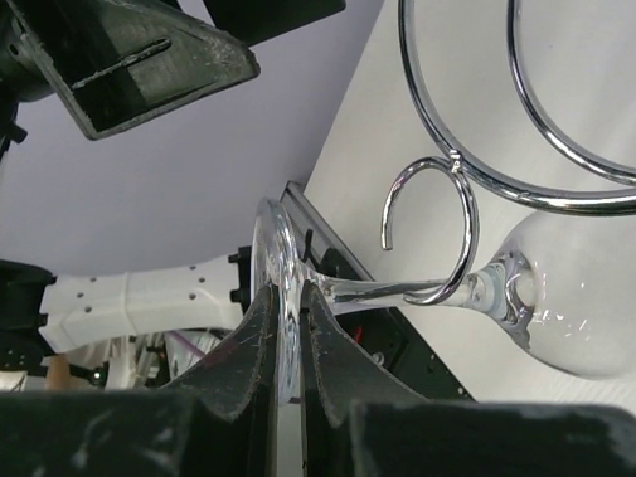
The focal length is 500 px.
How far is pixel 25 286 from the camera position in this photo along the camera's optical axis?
47.5cm

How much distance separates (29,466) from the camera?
0.100ft

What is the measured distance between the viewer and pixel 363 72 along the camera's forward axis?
686 millimetres

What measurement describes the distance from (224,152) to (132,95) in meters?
0.570

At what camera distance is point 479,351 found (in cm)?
41.7

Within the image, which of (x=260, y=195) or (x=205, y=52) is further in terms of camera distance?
(x=260, y=195)

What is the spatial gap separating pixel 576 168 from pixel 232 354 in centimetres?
35.9

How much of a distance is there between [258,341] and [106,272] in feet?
2.542

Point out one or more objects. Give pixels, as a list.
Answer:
- small ring (472,228)
- wine glass (583,317)

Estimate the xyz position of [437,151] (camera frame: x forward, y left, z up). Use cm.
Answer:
(51.4, -12.4, 9.0)

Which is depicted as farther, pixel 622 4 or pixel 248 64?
pixel 622 4

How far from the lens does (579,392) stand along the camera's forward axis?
33.7 cm

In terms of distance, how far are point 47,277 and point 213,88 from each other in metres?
0.393

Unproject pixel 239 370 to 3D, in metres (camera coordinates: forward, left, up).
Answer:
(0.083, 0.013, -0.022)

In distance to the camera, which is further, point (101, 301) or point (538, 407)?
point (101, 301)

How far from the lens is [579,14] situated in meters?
0.396

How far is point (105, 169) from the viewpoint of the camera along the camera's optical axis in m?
0.715

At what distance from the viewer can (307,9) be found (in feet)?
0.778
